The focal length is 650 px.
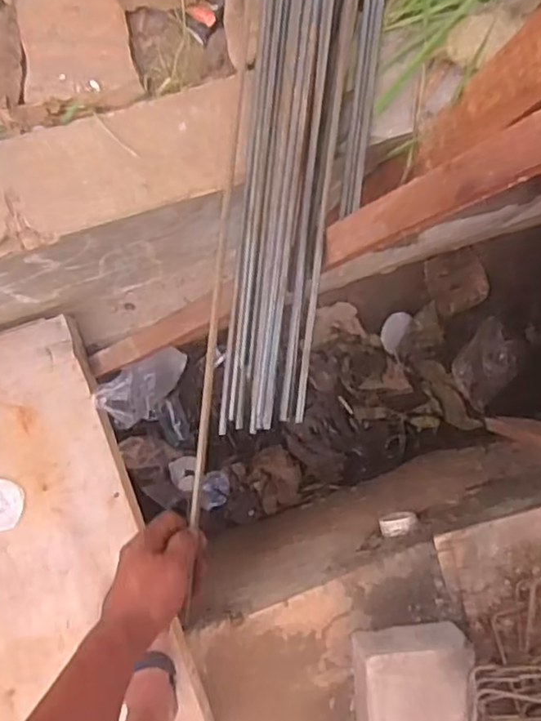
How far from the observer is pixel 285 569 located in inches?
51.71

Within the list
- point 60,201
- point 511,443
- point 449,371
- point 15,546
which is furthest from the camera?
point 449,371

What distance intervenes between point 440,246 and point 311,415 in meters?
0.528

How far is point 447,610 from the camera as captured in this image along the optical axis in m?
1.220

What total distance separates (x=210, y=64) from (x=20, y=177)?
0.795 ft

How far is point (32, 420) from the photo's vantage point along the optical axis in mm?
1072

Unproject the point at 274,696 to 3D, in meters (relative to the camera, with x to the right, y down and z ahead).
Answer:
(0.006, 0.625, 1.179)

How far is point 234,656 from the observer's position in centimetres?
117.9

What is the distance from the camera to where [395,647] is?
1158 mm

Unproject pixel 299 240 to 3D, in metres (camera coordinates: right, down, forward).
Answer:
(0.029, -0.125, 0.681)

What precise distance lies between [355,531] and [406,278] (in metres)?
0.658

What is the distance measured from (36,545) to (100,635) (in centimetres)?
64.5

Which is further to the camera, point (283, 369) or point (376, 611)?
point (376, 611)

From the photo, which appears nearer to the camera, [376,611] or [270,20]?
[270,20]

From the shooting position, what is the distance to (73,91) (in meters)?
0.692

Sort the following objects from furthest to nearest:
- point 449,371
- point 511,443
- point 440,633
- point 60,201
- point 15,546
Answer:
point 449,371 → point 511,443 → point 440,633 → point 15,546 → point 60,201

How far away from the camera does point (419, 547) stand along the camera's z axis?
1233 mm

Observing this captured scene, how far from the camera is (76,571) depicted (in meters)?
1.070

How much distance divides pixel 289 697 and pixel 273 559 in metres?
0.281

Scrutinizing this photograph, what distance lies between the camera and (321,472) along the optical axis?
1664 millimetres

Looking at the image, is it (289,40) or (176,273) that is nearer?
(289,40)

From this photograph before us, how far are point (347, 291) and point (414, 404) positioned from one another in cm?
36.0

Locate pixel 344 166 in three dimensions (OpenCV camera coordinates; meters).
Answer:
(0.077, -0.205, 0.699)
